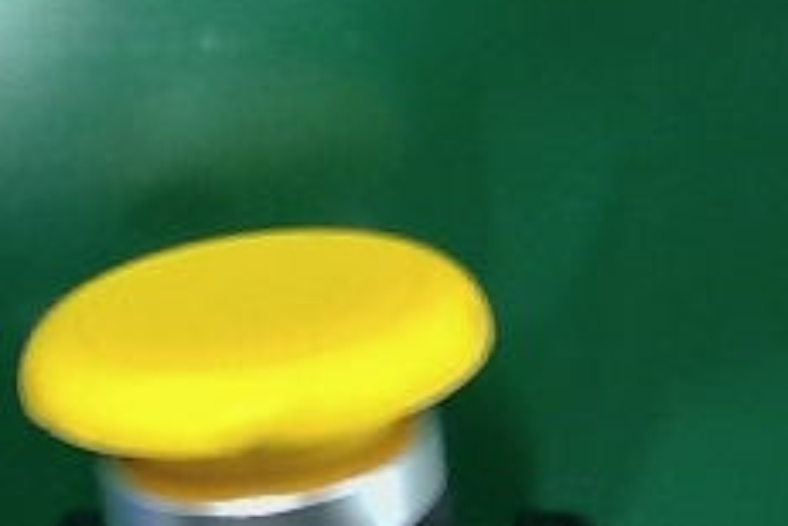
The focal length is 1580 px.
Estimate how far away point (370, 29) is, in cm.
15.2
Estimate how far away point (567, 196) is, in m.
0.154
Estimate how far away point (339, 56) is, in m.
0.152
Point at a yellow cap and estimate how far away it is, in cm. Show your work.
Location: (257, 356)
Opposite edges: (26, 402), (489, 319)
Size in pixels = sqrt((489 - 26)^2 + (402 - 319)^2) = 470 px
True size ≈ 4.1 cm
Distance from the camera = focal length * true size / size in pixels = 1580 * 4.1 / 470 = 13.8 cm
